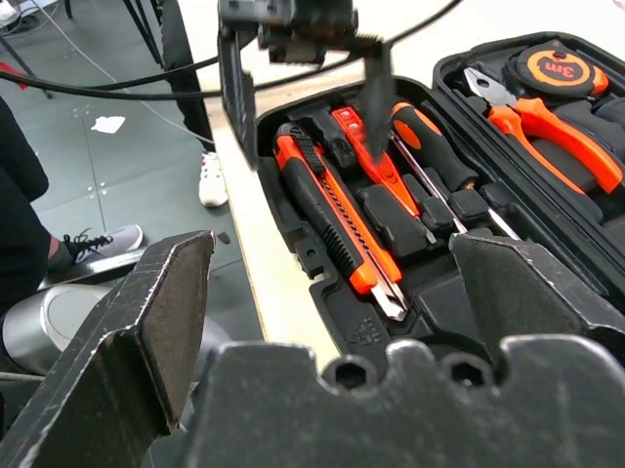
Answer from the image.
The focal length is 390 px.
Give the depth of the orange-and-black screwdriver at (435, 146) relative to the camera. 253 millimeters.
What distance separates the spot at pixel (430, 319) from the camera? 191 millimeters.
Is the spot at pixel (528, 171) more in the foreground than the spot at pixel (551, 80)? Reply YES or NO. YES.
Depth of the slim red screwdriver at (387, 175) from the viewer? 244 millimeters.
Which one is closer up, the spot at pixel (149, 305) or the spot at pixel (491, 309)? The spot at pixel (149, 305).
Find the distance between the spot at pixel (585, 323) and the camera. 58 millimeters.
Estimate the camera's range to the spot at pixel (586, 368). 49 millimeters.
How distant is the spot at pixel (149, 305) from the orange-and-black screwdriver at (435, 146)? 229 millimeters.
